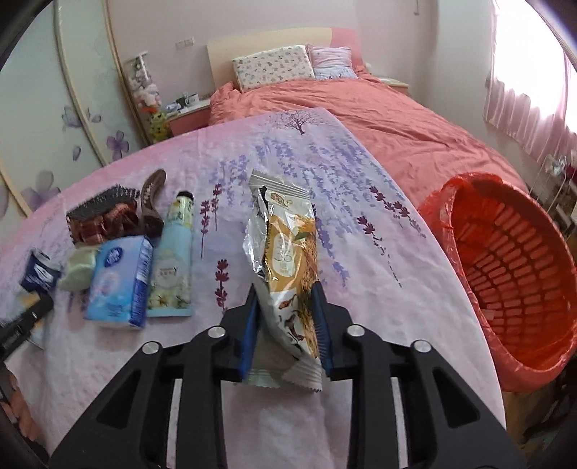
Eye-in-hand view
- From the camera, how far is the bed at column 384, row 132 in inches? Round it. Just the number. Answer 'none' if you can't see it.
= 34
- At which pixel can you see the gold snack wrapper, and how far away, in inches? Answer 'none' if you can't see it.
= column 289, row 274, 4 in
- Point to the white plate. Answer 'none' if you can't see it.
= none
